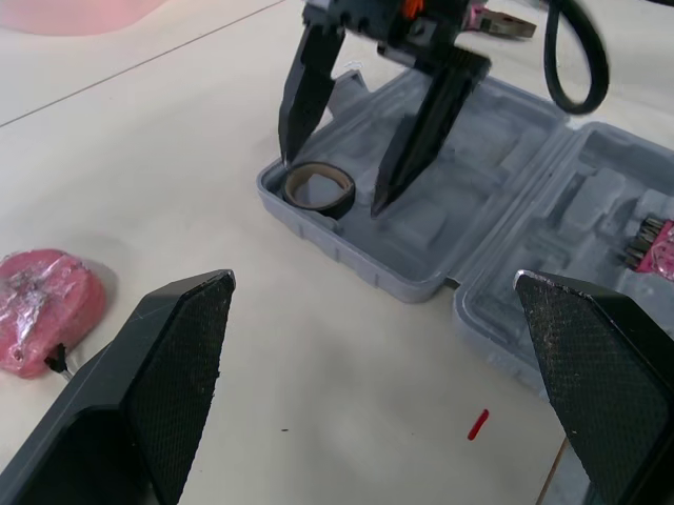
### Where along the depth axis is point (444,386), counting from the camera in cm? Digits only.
18.6

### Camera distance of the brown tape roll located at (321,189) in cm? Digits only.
24.6

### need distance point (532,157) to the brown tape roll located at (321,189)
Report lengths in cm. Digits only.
14.0

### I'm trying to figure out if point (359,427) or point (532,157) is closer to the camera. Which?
point (359,427)

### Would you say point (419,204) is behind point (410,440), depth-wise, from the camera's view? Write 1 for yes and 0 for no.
1

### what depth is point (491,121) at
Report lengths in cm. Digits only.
30.1

